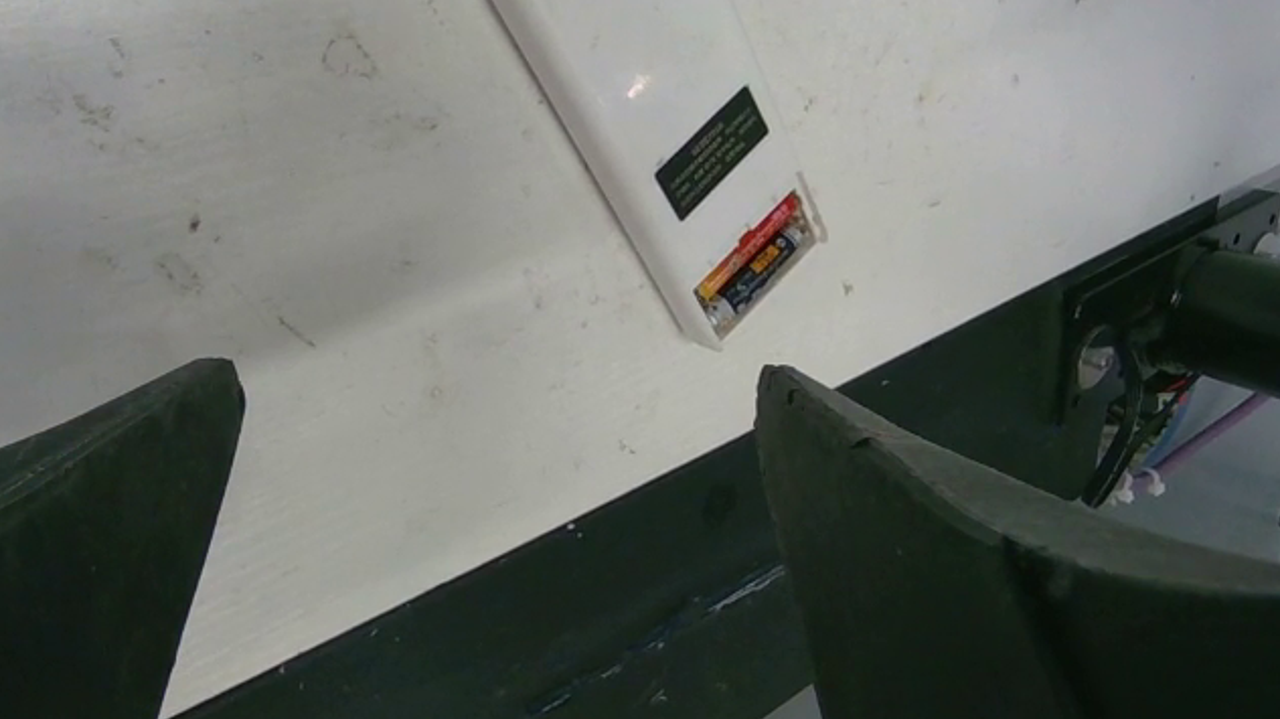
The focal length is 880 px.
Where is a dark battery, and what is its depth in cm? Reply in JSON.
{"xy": [772, 258], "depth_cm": 26.2}
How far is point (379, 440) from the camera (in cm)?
22.3
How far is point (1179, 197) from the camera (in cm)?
42.1
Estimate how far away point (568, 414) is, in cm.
25.4
